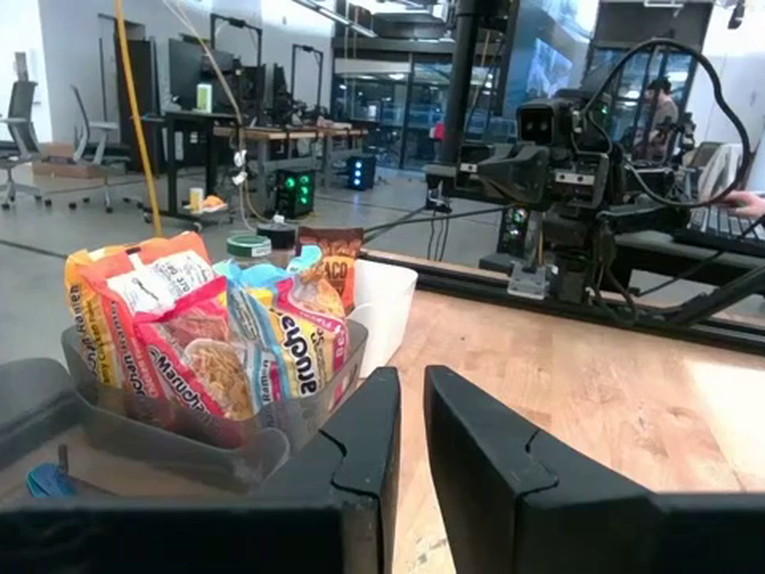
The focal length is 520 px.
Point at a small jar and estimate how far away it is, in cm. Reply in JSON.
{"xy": [249, 247], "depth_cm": 50.8}
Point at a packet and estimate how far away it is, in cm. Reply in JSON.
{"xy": [341, 241], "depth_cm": 55.3}
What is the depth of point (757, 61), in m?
4.13
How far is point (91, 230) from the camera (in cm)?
401.8
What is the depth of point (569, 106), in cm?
56.8
